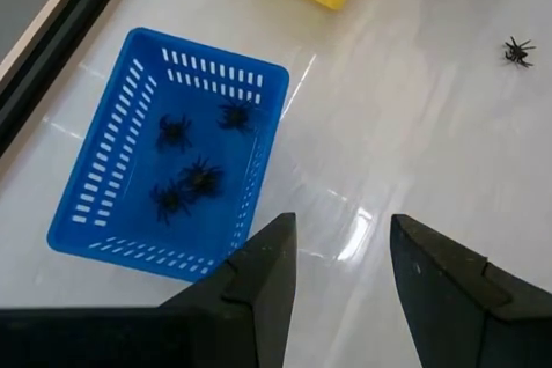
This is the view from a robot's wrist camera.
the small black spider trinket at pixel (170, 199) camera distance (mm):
285
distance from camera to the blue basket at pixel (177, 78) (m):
0.295
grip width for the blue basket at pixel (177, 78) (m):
0.113
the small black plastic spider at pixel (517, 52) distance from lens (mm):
362
